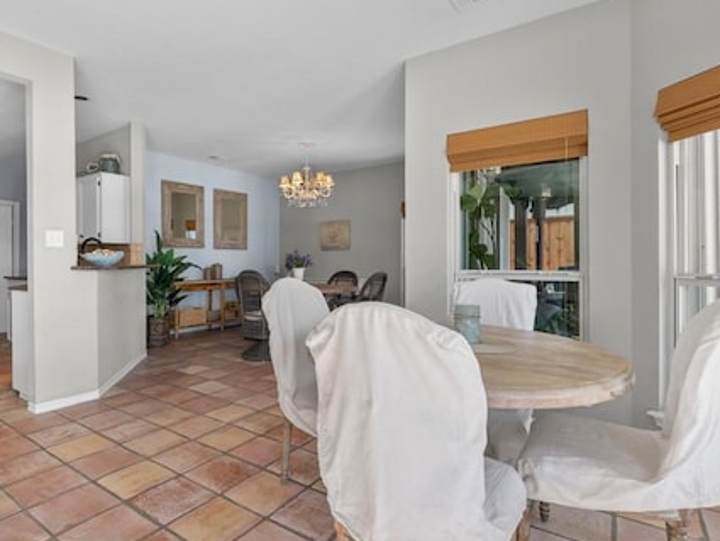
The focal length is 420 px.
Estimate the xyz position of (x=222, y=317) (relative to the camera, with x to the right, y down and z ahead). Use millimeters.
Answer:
(-2119, 715, 6241)

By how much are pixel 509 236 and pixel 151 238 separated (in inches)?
184

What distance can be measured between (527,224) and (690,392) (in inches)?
76.5

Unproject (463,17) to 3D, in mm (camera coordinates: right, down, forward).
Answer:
(617, -1566, 2672)

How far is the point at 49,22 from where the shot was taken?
2389 millimetres

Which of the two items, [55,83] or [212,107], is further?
[212,107]

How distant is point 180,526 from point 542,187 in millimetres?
2852

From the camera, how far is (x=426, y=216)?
3.16 m

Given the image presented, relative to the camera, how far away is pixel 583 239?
9.16 ft

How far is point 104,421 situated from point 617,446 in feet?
9.01

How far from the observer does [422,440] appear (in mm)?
1028

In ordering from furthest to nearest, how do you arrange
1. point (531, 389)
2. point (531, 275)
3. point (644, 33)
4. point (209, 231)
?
point (209, 231) → point (531, 275) → point (644, 33) → point (531, 389)

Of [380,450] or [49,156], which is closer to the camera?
[380,450]

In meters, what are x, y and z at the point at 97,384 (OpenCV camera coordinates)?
(-2.00, 0.86, 3.01)

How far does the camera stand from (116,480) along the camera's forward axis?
6.29 ft

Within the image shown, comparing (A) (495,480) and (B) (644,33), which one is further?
(B) (644,33)

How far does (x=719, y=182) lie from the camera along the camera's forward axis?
235 centimetres

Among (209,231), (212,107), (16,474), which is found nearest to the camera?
(16,474)

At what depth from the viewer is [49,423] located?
2.52m

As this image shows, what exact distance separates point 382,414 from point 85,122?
481 centimetres

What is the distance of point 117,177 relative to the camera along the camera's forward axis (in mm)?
4207

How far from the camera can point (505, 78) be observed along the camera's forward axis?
9.47 feet

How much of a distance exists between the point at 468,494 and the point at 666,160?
225cm
